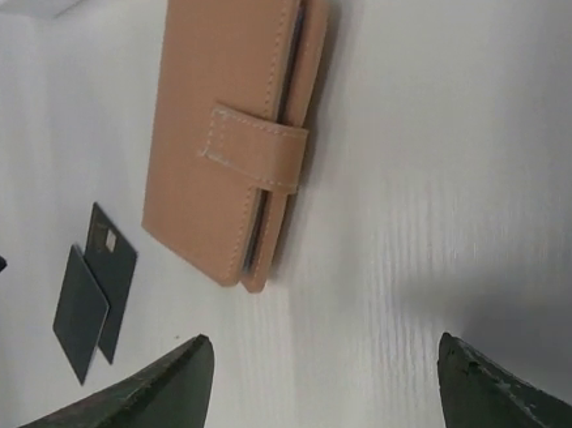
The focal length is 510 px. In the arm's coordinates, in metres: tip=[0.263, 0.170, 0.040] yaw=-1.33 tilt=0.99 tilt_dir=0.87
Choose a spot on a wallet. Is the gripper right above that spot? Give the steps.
Wallet: at (243, 35)
Going straight down, the gripper lands at: (380, 332)
Gap right in the picture ≈ -0.038 m
Gap up in the picture ≈ 0.095 m
Picture right, in the arm's axes = (cos(yaw), sin(yaw)) = (cos(-1.33), sin(-1.33)) = (0.238, -0.971)
Picture up, in the arm's axes = (-sin(yaw), cos(yaw)) = (0.971, 0.238)
Move = gap right * picture right + gap up * picture up = -0.038 * (0.238, -0.971) + 0.095 * (0.971, 0.238) = (0.083, 0.060) m
New position = tip + move = (0.263, 0.170) + (0.083, 0.060) = (0.346, 0.230) m
Length of the move = sqrt(0.083^2 + 0.060^2) = 0.102 m
Lined up (within 0.02 m)? 0.102 >= 0.02, so no
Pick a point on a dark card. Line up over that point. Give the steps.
Dark card: at (110, 255)
Going straight down, the gripper lands at: (380, 332)
Gap right in the picture ≈ -0.187 m
Gap up in the picture ≈ 0.014 m
Picture right, in the arm's axes = (cos(yaw), sin(yaw)) = (cos(-1.33), sin(-1.33)) = (0.238, -0.971)
Picture up, in the arm's axes = (-sin(yaw), cos(yaw)) = (0.971, 0.238)
Move = gap right * picture right + gap up * picture up = -0.187 * (0.238, -0.971) + 0.014 * (0.971, 0.238) = (-0.031, 0.185) m
New position = tip + move = (0.263, 0.170) + (-0.031, 0.185) = (0.232, 0.355) m
Length of the move = sqrt((-0.031)^2 + 0.185^2) = 0.188 m
Already lined up (within 0.02 m)? 0.188 >= 0.02, so no
